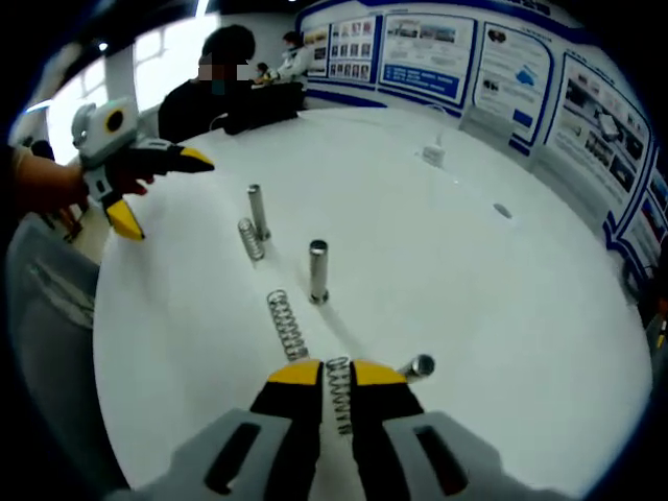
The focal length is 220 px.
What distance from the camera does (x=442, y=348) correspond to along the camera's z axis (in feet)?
0.485

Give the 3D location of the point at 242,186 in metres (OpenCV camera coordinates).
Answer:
(-0.136, -0.101, 0.280)

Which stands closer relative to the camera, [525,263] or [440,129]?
[525,263]

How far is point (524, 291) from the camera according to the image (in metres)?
0.187

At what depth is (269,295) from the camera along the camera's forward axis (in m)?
0.159

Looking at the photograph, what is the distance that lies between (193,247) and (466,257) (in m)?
0.298

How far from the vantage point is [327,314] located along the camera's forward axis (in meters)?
0.164

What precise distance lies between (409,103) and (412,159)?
2342 millimetres

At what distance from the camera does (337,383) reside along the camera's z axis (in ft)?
0.424

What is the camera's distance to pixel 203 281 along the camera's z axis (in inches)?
6.80

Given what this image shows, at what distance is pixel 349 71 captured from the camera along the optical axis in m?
2.351

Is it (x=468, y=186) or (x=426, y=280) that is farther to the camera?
(x=468, y=186)

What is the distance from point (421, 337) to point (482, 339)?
0.062m

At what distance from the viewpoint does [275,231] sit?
22.1 centimetres

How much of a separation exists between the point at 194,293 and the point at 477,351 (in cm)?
24.9

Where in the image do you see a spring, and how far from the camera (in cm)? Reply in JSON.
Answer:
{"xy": [338, 392], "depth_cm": 12.5}

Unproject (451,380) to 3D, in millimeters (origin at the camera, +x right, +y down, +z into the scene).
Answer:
(85, 93, 130)

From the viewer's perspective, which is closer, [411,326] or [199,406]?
[199,406]
